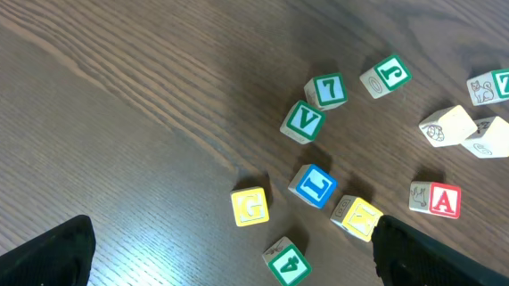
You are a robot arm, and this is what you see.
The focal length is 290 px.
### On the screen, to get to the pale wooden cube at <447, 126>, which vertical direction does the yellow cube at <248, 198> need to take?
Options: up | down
up

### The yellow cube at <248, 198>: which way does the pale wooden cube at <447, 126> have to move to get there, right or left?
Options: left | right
left

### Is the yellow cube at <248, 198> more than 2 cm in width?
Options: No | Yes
Yes

